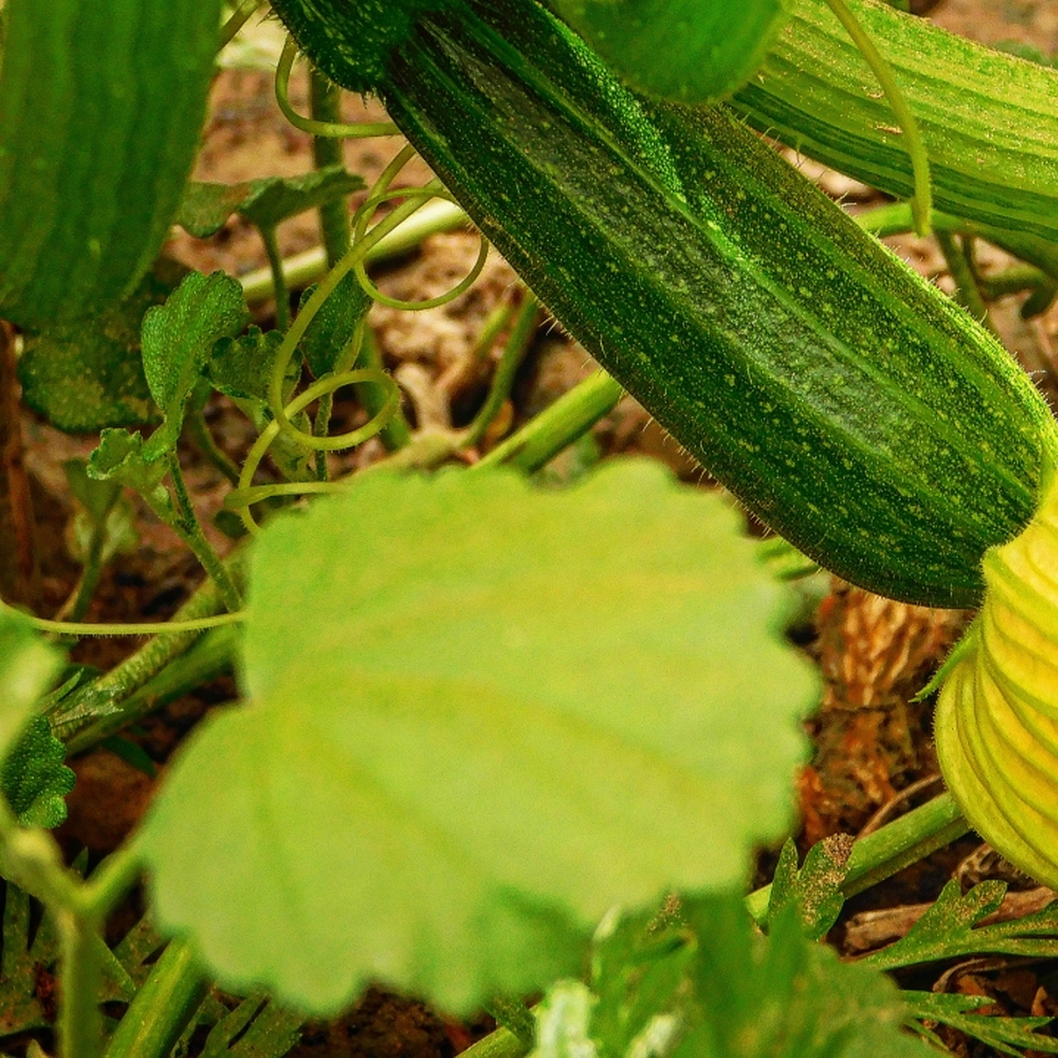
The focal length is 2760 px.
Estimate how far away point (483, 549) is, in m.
0.326
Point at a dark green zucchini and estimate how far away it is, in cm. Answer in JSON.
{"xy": [715, 290], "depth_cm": 46.0}
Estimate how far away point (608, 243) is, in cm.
45.8
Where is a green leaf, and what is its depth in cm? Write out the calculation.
Position in the image: (477, 735)
Edges: (159, 899), (774, 581)
Apparent size = sqrt((774 - 159)^2 + (899 - 581)^2) = 692 px
Real size ≈ 7.8 cm
Distance from the camera = focal length * real size / apparent size = 2760 * 7.8 / 692 = 31.1 cm
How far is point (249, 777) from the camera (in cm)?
30.8
